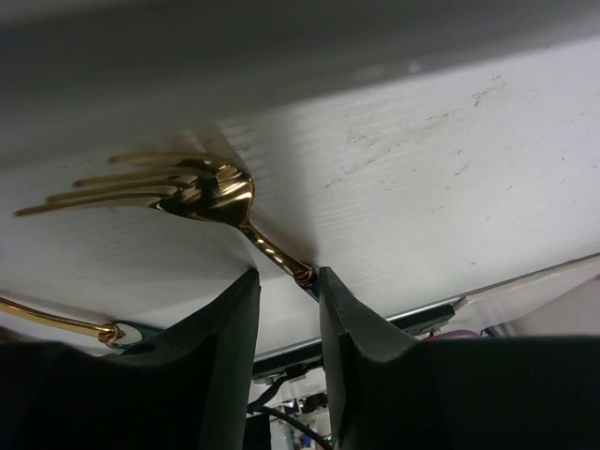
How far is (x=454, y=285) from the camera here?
28.6 centimetres

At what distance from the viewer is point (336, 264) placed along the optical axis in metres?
0.168

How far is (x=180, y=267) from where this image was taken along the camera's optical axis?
0.127m

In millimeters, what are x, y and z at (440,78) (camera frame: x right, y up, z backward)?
(30, 33, -81)

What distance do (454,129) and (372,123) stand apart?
27mm

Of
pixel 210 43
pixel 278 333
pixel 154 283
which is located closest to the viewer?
pixel 210 43

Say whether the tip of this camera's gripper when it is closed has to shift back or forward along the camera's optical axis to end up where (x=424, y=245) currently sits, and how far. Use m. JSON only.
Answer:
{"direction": "forward", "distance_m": 0.030}

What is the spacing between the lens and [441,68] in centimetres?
7.9

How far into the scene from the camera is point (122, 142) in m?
0.072

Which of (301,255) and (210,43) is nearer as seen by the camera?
(210,43)

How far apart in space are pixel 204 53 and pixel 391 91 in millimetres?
41

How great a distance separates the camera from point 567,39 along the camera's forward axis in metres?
0.082

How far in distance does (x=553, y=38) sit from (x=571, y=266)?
0.336m

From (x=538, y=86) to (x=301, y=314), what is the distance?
0.561ft

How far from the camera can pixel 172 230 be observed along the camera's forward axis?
4.13 inches

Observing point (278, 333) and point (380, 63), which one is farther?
point (278, 333)

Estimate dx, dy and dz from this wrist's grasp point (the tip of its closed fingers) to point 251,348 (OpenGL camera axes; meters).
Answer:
(-0.011, -0.021, 0.027)

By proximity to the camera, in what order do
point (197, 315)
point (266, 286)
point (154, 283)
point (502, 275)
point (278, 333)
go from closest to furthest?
1. point (197, 315)
2. point (154, 283)
3. point (266, 286)
4. point (278, 333)
5. point (502, 275)

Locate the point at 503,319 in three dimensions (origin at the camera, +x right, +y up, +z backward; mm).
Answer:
(288, -130, -523)

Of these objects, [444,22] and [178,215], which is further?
[178,215]

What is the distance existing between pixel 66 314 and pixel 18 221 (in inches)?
2.55

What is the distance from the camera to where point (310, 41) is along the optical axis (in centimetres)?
6.5

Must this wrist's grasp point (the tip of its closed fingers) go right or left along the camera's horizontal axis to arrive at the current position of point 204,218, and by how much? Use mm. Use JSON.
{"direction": "left", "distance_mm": 21}

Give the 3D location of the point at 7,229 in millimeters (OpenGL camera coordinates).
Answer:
(-67, 0, -84)

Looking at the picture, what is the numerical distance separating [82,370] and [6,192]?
0.058 meters

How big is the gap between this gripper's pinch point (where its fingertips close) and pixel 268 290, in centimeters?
2.7

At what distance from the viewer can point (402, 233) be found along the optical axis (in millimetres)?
158
